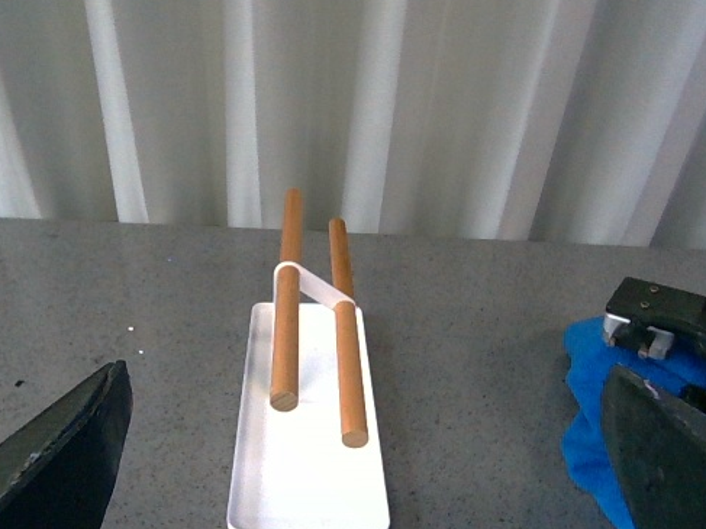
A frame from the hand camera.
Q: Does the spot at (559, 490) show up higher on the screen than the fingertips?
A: nope
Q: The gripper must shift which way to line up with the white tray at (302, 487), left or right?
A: left
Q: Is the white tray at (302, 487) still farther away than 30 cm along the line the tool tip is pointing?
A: nope
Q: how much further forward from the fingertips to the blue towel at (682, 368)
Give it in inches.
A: 9.4 in
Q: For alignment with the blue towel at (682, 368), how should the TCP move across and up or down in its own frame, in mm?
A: right 259 mm, then down 199 mm
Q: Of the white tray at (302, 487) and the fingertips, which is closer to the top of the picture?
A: the fingertips
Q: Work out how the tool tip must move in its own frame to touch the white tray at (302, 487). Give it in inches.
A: left 0.5 in, then down 10.4 in, then forward 7.5 in
